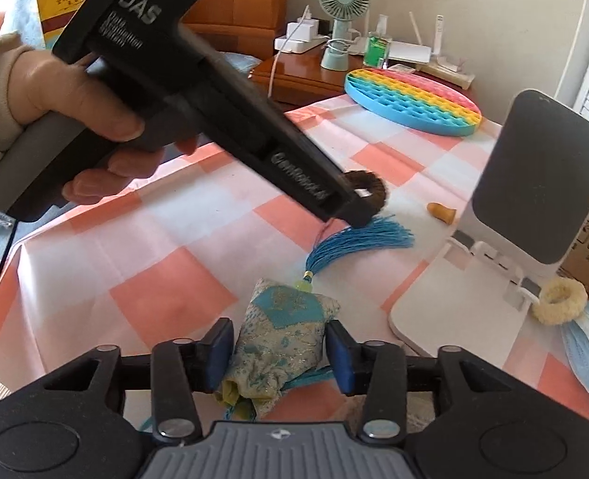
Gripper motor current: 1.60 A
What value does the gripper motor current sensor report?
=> 1.60 A.
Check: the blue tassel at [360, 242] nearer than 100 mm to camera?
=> no
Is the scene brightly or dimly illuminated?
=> Brightly illuminated.
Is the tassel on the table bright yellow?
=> No, the tassel is blue rather than yellow.
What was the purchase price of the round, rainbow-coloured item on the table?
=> The price of that item cannot be determined from the photograph.
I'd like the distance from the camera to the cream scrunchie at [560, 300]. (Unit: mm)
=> 181 mm
